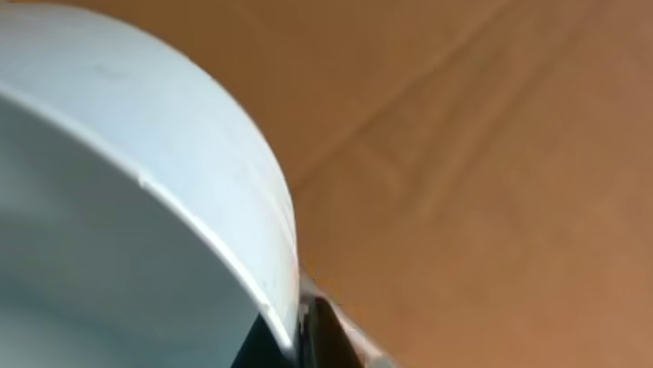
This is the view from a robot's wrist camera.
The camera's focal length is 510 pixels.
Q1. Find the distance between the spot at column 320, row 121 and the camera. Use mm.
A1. ~422 millimetres

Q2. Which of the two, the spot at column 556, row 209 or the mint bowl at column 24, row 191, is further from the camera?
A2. the spot at column 556, row 209

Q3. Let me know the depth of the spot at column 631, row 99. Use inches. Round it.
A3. ~14 inches

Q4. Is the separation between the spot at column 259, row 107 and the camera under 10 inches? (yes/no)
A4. no

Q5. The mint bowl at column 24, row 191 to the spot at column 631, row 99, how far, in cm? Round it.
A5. ~37 centimetres

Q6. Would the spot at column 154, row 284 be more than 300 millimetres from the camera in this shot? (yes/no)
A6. no

